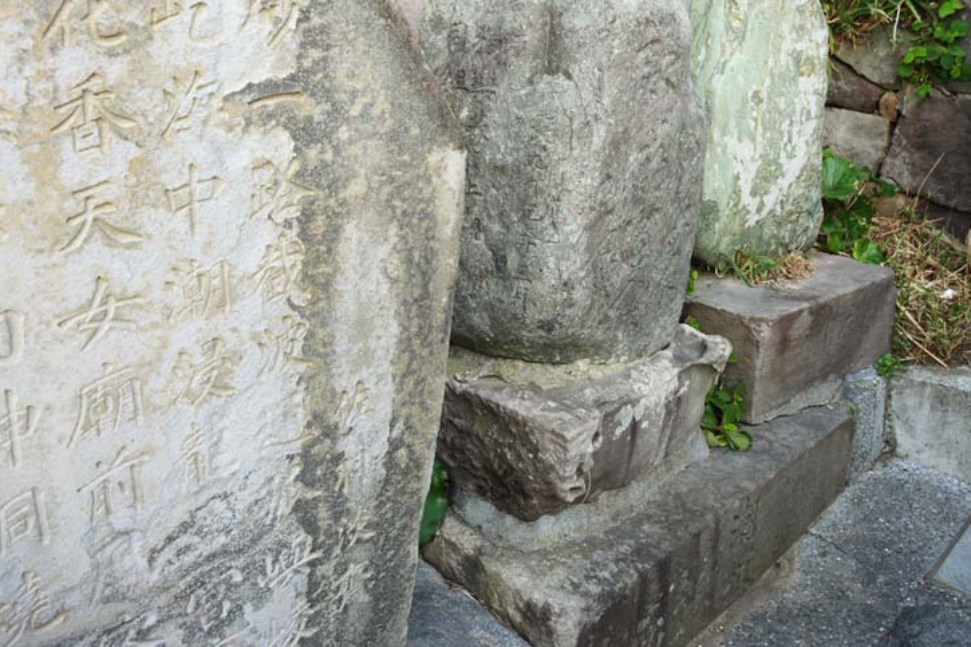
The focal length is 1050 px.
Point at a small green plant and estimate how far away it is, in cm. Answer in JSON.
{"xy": [944, 15], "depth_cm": 353.9}
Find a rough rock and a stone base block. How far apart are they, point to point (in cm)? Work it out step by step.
Rough rock: pixel (568, 145), depth ≈ 216.0 cm
Stone base block: pixel (575, 422), depth ≈ 217.6 cm
Gap in the image plane ≈ 57.3 cm
Depth gap = 217.6 − 216.0 = 1.6 cm
Distance = √(gap in the image plane² + depth gap²) = √(57.3² + 1.6²) = 57.3 cm
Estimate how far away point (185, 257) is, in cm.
173.6
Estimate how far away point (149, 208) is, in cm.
169.1
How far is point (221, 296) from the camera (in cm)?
178.3
